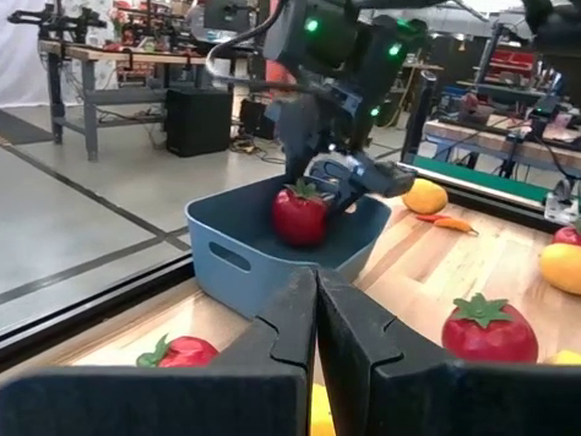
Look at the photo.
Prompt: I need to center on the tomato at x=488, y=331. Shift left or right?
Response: Right

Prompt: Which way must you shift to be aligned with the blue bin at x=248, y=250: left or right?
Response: Left

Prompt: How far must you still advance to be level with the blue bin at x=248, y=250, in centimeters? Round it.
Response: 19 cm

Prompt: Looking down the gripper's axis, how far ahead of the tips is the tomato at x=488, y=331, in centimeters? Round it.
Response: 15 cm

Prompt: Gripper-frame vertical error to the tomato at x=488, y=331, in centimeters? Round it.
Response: Down 12 cm

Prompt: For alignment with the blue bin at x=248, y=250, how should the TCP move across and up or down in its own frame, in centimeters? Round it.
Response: Left 4 cm, then down 7 cm

